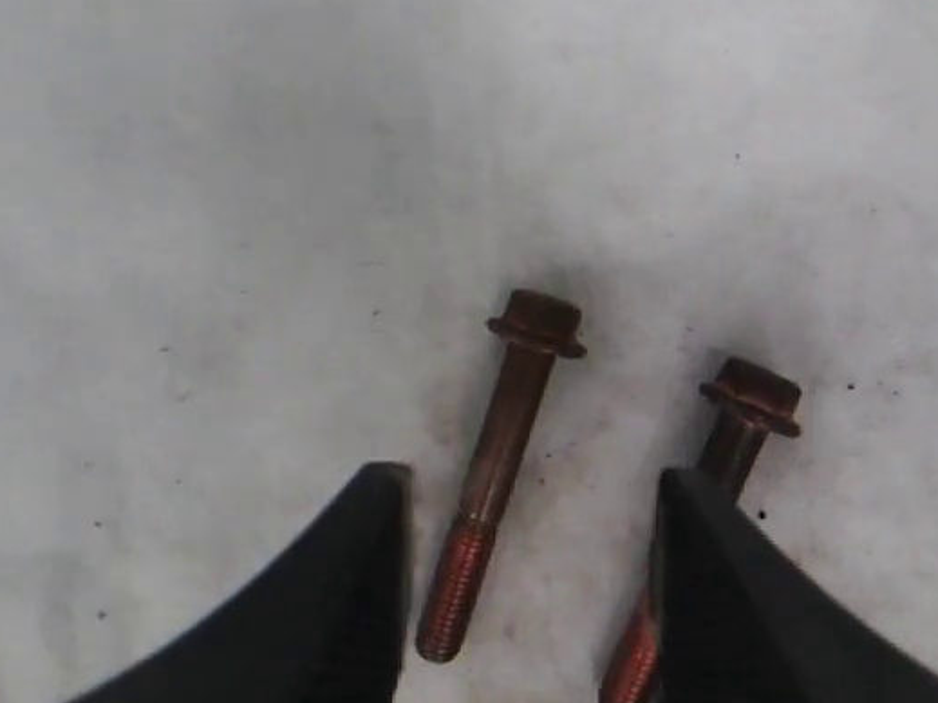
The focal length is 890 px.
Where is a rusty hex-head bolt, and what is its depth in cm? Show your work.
Position in the image: (537, 326)
Opposite edges: (475, 606), (546, 296)
Size in the image = sqrt((546 - 475)^2 + (606 - 296)^2) = 318 px
True size: about 6.4 cm
Depth = focal length * true size / size in the image = 890 * 6.4 / 318 = 17.9 cm
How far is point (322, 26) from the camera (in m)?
0.183
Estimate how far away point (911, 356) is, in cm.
18.5
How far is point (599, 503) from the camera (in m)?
0.184
